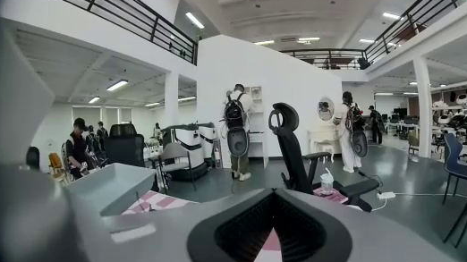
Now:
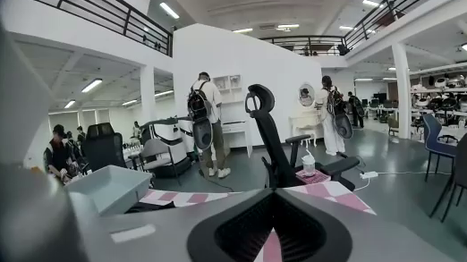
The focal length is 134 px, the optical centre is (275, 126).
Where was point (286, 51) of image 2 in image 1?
[307, 64]
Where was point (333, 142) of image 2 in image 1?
[350, 158]
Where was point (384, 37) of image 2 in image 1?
[405, 51]
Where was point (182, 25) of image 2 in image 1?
[207, 35]
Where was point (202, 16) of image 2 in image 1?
[226, 27]
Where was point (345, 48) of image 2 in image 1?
[366, 62]
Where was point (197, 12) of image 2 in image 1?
[221, 24]
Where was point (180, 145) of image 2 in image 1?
[198, 150]
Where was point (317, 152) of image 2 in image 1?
[334, 169]
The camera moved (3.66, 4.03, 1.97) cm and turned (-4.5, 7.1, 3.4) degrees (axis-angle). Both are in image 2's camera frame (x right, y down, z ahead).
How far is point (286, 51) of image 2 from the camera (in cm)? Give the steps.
Same point in image 1: (307, 64)
Lens distortion: too large to triangulate
Depth ~ 316.4 cm
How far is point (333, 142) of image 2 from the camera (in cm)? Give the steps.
Same point in image 1: (350, 158)
Lens distortion: too large to triangulate
Depth ~ 256.4 cm
